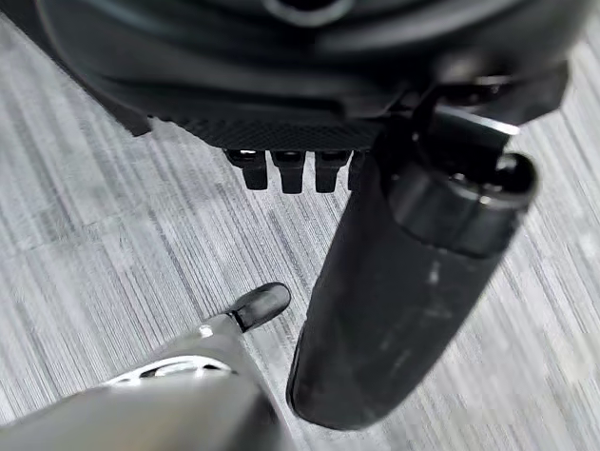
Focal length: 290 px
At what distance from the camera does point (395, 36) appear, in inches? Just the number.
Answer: 1.7
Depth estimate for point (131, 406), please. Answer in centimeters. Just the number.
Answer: 10.7
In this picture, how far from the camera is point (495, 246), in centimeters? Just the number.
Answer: 4.5
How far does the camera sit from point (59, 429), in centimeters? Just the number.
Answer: 8.7
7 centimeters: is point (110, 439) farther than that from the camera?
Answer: yes
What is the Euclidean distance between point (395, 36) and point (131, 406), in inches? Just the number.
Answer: 5.4
